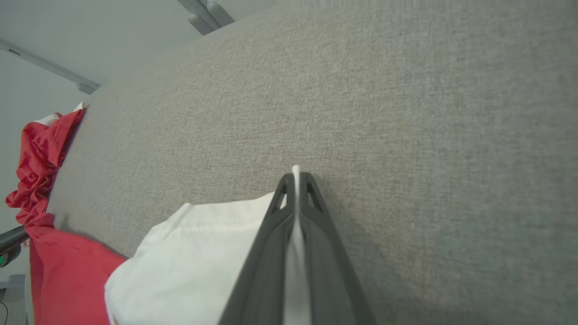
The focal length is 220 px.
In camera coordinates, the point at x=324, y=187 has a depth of 110 mm.
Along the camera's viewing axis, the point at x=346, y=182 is 106 mm out.
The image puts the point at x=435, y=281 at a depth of 79 mm.
